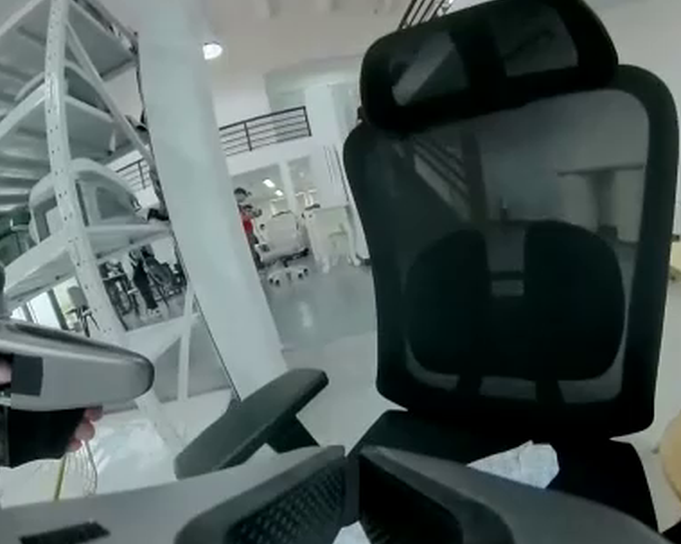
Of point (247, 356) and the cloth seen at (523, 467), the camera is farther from point (247, 356).
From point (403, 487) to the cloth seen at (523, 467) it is 0.334 m.
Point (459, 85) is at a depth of 0.332 m.
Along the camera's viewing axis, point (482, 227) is 0.352 m out.
